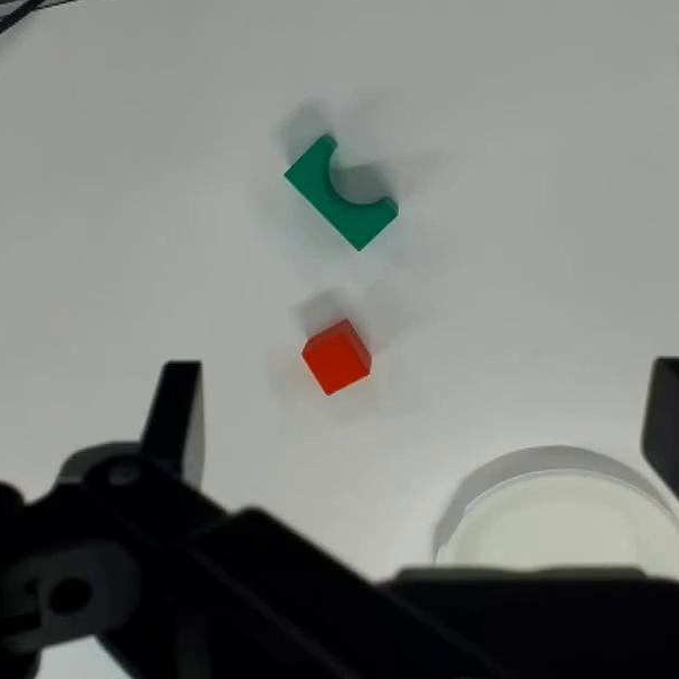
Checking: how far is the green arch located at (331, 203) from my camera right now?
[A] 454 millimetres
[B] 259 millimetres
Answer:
[A] 454 millimetres
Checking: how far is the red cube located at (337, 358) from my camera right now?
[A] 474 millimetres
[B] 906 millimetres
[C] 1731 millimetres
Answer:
[A] 474 millimetres
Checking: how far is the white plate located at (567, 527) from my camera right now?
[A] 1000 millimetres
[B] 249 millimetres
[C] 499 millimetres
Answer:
[C] 499 millimetres
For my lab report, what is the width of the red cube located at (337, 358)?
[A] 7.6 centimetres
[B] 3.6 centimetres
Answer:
[B] 3.6 centimetres
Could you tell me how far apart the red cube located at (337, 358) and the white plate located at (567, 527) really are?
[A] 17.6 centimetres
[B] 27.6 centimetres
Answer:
[A] 17.6 centimetres
